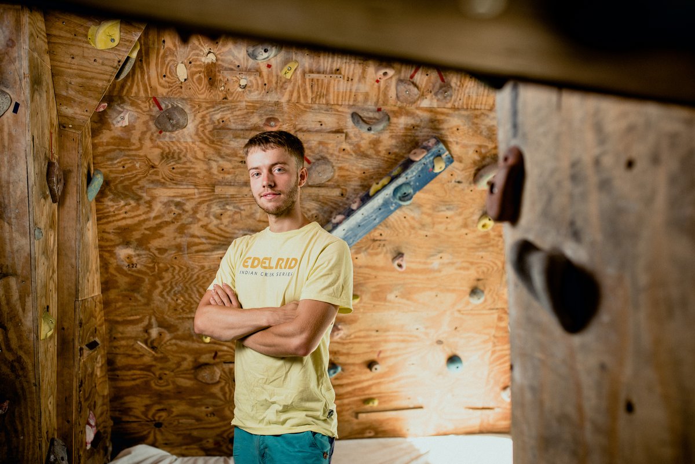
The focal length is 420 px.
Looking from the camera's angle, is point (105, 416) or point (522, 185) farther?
point (105, 416)

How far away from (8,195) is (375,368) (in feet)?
6.87

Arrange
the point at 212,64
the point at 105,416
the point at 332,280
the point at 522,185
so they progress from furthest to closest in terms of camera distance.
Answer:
1. the point at 105,416
2. the point at 212,64
3. the point at 332,280
4. the point at 522,185

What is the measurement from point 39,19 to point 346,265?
5.21ft

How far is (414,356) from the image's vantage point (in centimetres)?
277

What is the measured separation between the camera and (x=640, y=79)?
32 cm

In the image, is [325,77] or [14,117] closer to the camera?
[14,117]

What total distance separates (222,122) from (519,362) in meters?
2.08

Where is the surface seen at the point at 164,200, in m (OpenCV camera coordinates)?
(-1.02, -0.17, 2.34)

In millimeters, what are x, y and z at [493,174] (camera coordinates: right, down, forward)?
(814, -324, 2359)

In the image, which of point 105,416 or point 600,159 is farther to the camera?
point 105,416

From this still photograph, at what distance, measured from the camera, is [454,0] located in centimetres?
27

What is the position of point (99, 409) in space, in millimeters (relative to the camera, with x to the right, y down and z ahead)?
(-1462, 1050, 2492)

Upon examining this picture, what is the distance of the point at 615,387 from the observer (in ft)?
1.24

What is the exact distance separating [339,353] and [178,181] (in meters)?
1.42

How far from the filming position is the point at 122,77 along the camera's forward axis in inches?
78.6

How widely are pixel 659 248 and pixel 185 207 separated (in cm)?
233

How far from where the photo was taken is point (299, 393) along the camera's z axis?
149 cm

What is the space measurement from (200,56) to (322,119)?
67 centimetres

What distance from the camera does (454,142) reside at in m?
2.39

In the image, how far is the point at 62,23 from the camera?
5.83 ft

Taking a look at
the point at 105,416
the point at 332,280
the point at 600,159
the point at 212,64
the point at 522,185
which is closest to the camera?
the point at 600,159

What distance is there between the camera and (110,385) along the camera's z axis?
2613 millimetres
